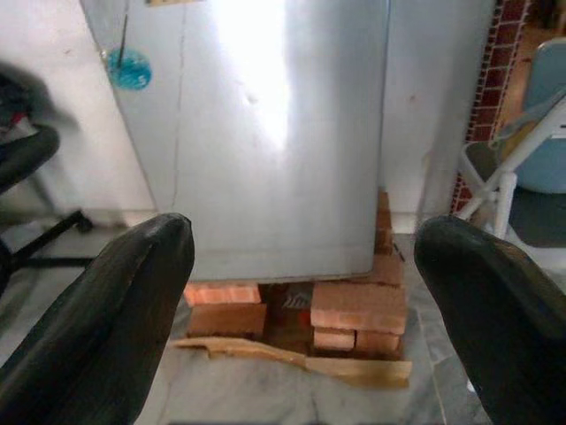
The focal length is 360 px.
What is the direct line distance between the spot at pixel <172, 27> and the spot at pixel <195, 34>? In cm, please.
3.6 centimeters
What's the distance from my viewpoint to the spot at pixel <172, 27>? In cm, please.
55.4 centimeters
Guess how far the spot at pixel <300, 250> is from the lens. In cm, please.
80.4 centimeters
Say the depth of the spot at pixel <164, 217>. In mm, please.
95 millimeters
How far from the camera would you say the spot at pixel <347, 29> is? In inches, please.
21.4 inches
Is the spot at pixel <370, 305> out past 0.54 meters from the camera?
Yes
